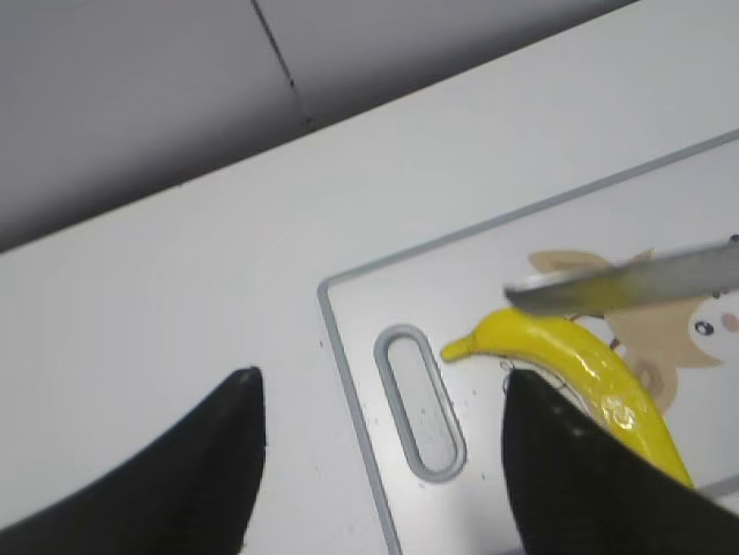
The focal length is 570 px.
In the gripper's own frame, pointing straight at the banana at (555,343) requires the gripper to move down.
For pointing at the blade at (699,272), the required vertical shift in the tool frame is down.
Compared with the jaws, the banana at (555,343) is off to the right.
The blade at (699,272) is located 36.6 centimeters from the end effector's fingertips.
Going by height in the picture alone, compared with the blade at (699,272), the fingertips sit lower.
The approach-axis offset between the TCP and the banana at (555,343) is 22.7 centimeters.
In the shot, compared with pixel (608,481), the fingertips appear higher.
